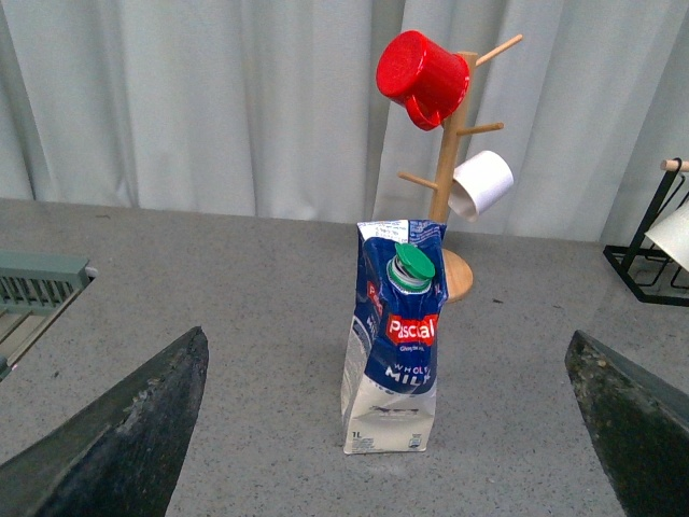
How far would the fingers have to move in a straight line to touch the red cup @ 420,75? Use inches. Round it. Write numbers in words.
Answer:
Fourteen inches
